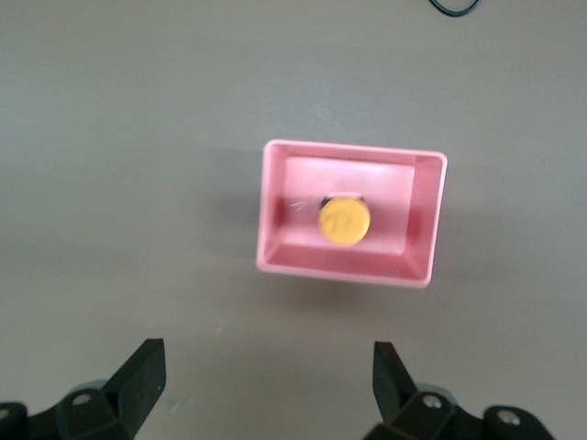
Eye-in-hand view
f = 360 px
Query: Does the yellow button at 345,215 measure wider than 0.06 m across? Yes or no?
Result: no
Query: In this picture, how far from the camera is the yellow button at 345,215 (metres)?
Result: approximately 0.274 m
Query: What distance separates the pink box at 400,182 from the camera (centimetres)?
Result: approximately 34.6 cm
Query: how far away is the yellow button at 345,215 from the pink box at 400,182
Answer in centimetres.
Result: approximately 10.1 cm
